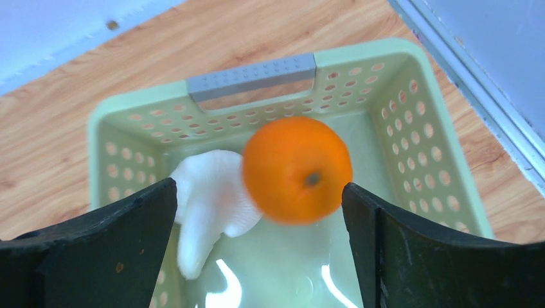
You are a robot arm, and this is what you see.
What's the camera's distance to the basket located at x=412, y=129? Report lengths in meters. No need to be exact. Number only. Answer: 0.18
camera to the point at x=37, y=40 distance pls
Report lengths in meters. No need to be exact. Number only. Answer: 0.27
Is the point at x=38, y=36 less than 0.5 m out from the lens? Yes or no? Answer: Yes.
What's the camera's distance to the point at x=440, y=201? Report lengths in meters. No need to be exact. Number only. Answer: 0.17
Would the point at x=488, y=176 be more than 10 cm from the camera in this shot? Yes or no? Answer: Yes.
